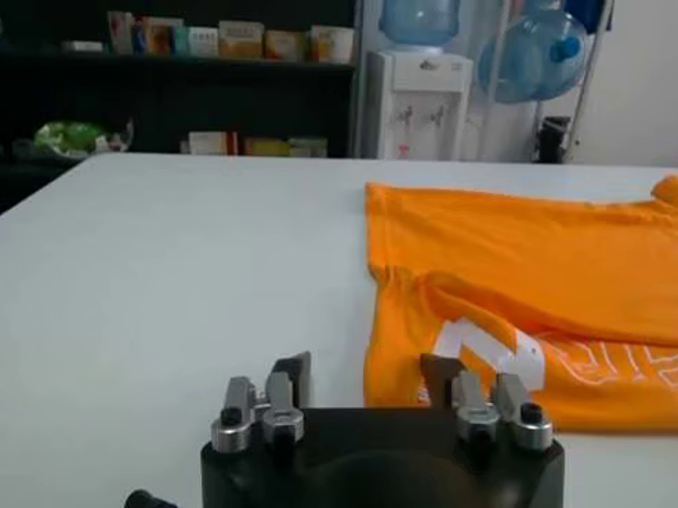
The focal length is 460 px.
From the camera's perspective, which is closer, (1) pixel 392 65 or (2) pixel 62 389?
(2) pixel 62 389

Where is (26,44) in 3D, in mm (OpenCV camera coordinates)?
(-1102, -737, 1611)

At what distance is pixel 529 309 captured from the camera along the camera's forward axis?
11.10 inches

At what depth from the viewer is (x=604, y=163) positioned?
6.600 ft

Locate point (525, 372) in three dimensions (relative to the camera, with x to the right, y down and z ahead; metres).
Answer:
(0.096, 0.061, 0.232)

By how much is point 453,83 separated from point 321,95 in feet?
1.745

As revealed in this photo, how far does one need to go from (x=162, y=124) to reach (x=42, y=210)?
145.8 centimetres

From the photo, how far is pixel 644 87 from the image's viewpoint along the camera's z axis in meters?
1.877

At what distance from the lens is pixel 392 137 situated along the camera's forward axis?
1521mm

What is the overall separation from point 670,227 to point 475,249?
219 mm

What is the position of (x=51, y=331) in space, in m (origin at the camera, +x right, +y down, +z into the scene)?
(-0.166, 0.045, 0.261)

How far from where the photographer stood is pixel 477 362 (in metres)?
0.239

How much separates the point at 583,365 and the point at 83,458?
249 millimetres

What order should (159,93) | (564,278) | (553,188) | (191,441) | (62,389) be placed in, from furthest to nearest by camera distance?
(159,93) > (553,188) > (564,278) > (62,389) > (191,441)

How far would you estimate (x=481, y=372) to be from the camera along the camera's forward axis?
233 millimetres

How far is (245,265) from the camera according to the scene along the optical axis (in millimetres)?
341

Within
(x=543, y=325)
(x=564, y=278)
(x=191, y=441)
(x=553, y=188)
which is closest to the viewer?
(x=191, y=441)

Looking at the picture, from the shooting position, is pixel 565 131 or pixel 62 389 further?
pixel 565 131

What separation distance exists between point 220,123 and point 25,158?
0.673 m

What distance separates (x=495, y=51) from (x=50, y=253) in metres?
1.527

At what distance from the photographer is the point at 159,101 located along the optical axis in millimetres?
1706

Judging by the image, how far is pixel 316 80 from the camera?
1721 millimetres

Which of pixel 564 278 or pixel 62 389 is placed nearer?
pixel 62 389
